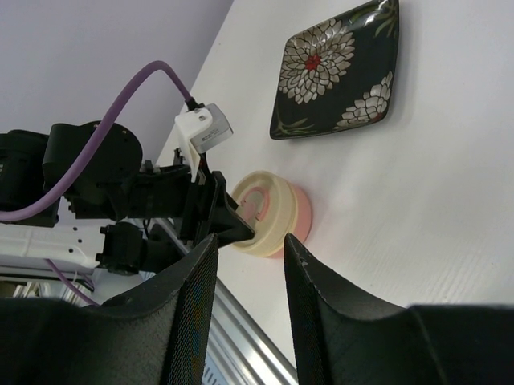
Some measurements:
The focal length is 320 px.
How long is a straight line from the fingertips to the black floral plate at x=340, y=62?
Answer: 403 millimetres
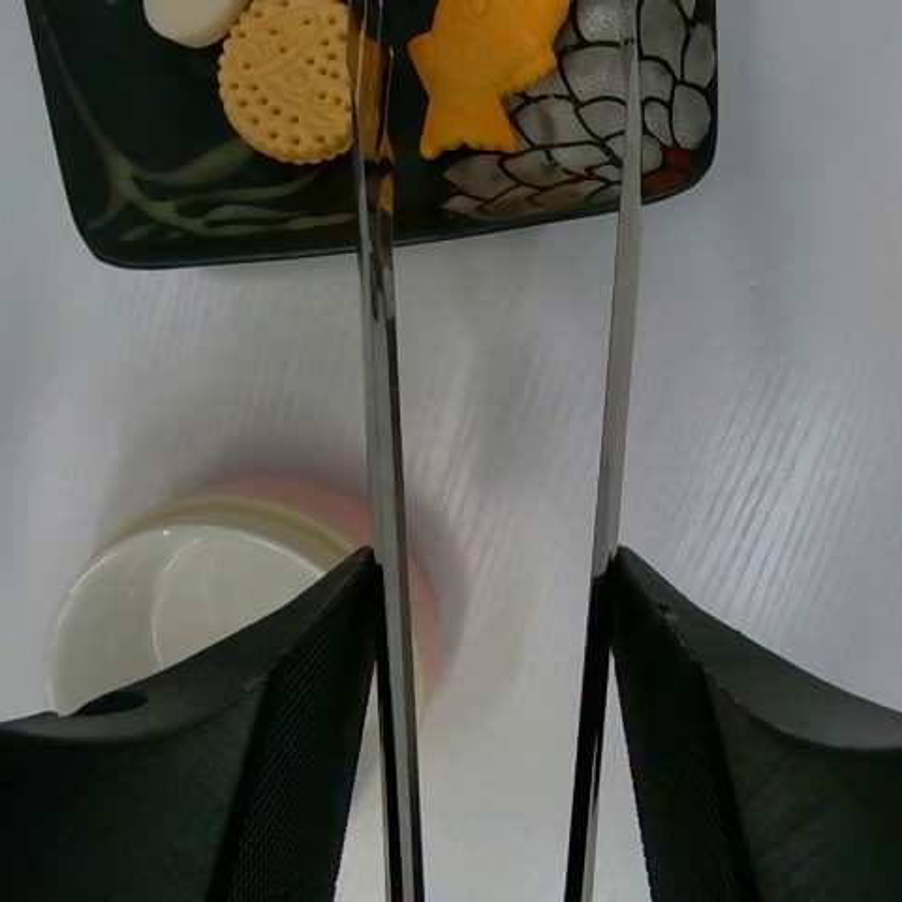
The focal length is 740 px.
How long is a straight line from the fingertips to the black floral plate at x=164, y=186?
Answer: 163 millimetres
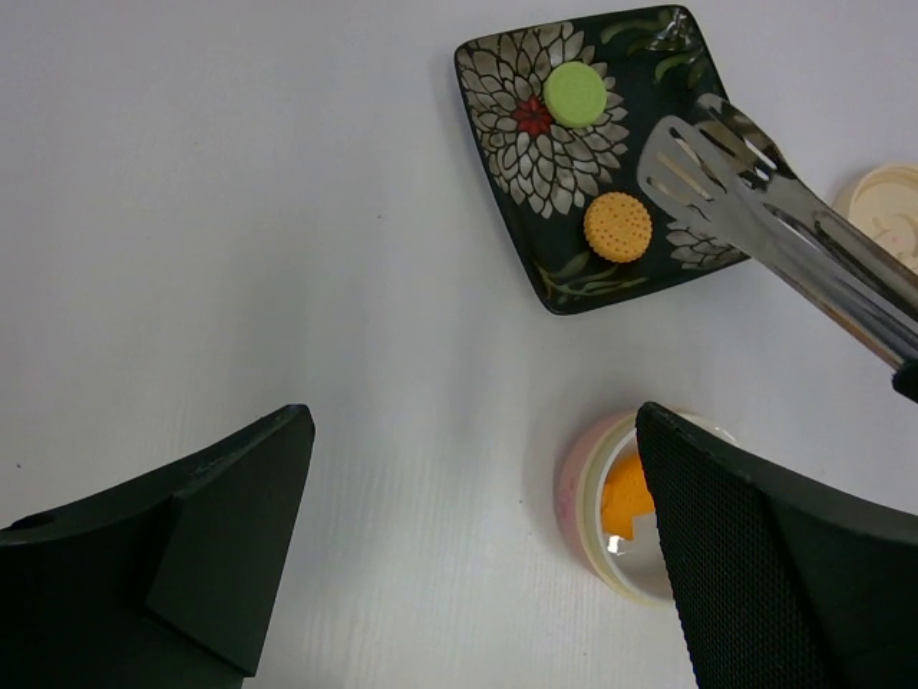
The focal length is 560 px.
How long is a straight line from the fingertips to the black floral plate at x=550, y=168?
Answer: 274 millimetres
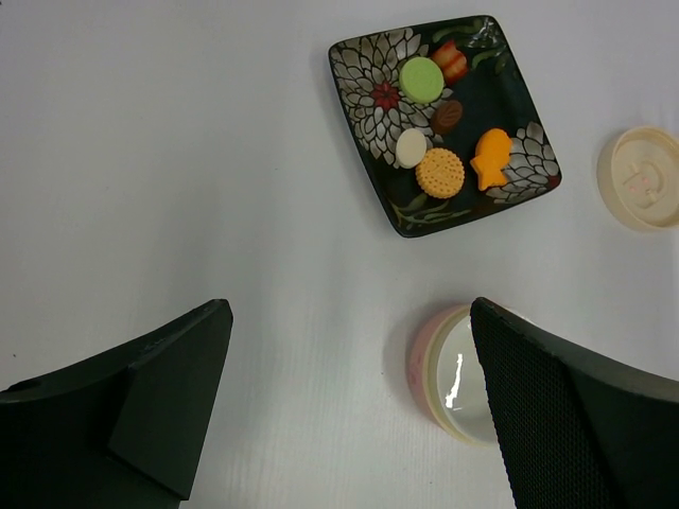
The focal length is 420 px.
How long is a straight line from the fingertips to the orange biscuit at x=439, y=172?
Answer: 264 millimetres
